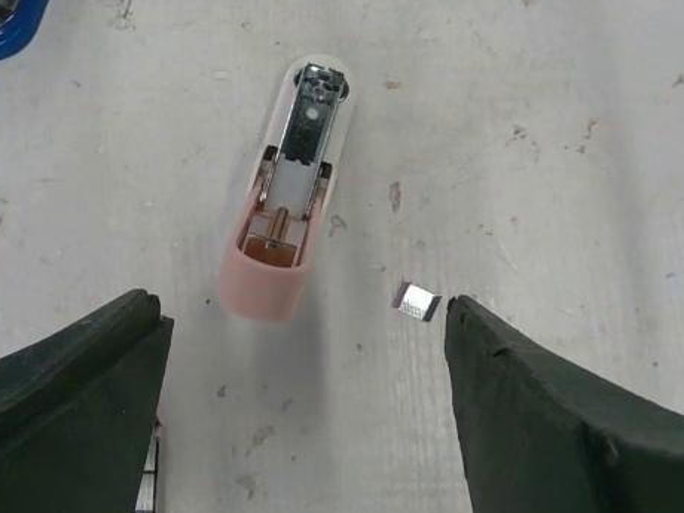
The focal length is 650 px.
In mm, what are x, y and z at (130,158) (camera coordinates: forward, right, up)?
(225, -75, 35)

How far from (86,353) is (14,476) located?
0.087ft

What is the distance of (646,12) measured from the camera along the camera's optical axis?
0.838ft

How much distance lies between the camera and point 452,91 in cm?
24.2

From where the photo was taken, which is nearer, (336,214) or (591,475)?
(591,475)

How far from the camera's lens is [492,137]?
0.798 ft

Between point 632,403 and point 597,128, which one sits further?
point 597,128

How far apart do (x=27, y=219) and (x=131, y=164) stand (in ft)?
0.132

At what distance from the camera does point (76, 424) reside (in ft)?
0.317

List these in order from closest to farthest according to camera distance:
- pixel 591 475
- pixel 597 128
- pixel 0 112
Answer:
pixel 591 475 < pixel 0 112 < pixel 597 128

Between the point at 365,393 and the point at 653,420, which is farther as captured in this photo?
the point at 365,393

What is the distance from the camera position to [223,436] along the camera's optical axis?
223 mm

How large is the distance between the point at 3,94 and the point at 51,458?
0.576 feet

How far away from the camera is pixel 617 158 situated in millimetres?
249

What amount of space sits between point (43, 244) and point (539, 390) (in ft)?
0.607

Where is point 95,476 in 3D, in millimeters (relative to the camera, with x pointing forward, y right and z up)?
(106, -41, -36)

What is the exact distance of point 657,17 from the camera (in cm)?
25.6

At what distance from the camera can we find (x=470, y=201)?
0.240 meters

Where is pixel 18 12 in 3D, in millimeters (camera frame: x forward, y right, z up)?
(215, -112, 84)

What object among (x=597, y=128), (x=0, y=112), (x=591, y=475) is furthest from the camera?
(x=597, y=128)

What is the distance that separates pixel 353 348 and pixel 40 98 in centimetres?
14.2

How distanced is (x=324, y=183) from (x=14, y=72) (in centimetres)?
11.7

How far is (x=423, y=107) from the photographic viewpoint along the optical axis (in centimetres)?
24.0
